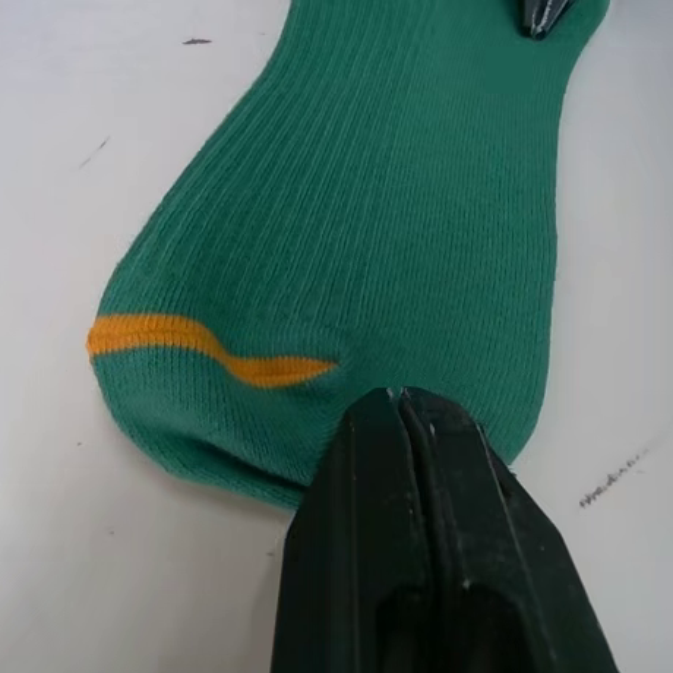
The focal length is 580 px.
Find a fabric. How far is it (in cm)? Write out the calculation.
Location: (353, 242)
Edge pixels: (158, 207), (554, 270)
Span in pixels = √((554 - 158)² + (270 - 207)²) = 401 px
Actual span ≈ 8.3 cm
Distance from the camera = focal length × actual span / span in pixels = 580 × 8.3 / 401 = 12.0 cm
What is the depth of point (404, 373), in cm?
10.4
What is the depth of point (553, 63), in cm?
15.6
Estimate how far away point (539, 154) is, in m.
0.14
